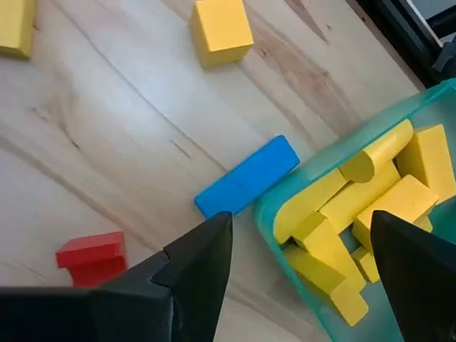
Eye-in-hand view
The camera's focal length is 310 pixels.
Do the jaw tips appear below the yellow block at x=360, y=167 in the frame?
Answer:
Yep.
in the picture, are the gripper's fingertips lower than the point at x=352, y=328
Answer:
Nope.
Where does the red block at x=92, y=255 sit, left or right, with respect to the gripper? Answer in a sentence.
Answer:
Relative to the end effector, the red block at x=92, y=255 falls on the left.
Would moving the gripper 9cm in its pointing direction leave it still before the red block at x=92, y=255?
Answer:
nope
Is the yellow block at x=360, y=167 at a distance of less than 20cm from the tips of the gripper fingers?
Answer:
yep
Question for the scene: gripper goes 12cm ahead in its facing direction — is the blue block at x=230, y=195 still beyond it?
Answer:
nope
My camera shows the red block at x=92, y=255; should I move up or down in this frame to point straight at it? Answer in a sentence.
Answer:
To line up on the red block at x=92, y=255, the camera view shows the gripper should go down.
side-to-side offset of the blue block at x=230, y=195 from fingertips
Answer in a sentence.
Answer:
Lining my fingers up with the blue block at x=230, y=195 takes a sideways move of 3.8cm left.
